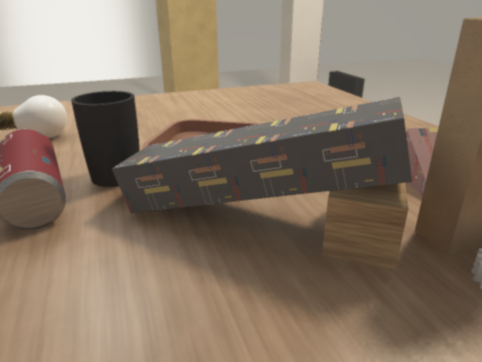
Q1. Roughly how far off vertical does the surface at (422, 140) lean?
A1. 57 deg

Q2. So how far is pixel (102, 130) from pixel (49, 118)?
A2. 18.9cm

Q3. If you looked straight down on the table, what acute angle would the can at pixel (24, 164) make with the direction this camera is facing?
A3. 28 deg

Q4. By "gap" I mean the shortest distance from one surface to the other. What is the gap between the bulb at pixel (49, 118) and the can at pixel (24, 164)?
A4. 9.8cm

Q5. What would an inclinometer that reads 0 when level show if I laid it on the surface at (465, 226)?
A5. 90 deg

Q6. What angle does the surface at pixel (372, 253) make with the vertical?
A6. 0 deg

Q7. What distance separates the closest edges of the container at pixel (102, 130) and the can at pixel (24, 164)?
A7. 2.6cm

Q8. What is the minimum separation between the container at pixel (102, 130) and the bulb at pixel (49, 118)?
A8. 13.2cm

